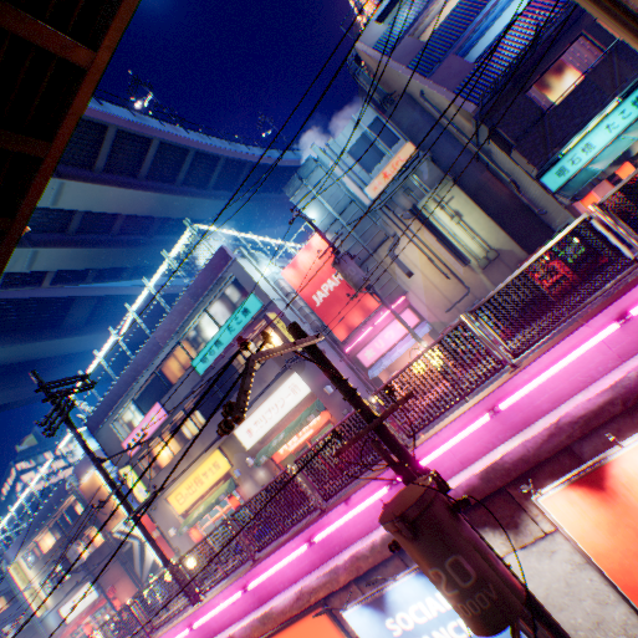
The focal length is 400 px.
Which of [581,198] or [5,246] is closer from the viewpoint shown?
[5,246]

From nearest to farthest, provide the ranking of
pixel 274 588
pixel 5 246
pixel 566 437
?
pixel 566 437 < pixel 5 246 < pixel 274 588

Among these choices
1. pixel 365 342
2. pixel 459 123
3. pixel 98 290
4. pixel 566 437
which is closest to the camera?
pixel 566 437

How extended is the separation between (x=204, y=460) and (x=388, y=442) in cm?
2000

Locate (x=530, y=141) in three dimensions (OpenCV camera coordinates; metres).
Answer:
(7.46, -6.23, 14.55)

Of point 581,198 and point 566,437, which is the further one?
point 581,198

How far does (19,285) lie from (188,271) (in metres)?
16.8

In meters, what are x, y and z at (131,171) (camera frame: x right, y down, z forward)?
(-13.43, -10.48, 28.96)

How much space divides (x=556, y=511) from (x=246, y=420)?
1776cm

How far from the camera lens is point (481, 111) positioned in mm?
15179

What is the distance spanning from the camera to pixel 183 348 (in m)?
22.8

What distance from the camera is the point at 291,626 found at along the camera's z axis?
8.18 m

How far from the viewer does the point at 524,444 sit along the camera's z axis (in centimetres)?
617

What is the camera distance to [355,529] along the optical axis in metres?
7.95

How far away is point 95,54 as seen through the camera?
6.69m

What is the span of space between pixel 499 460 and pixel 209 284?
18.0 m

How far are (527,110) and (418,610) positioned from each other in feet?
51.8

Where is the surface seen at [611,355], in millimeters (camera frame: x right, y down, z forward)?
(4466, 568, 6114)

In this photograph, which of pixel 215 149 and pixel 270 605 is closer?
pixel 270 605

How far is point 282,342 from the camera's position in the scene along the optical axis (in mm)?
20861

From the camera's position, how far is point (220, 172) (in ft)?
117

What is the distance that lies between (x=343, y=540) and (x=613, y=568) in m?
4.61

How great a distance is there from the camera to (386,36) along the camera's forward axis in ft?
68.5
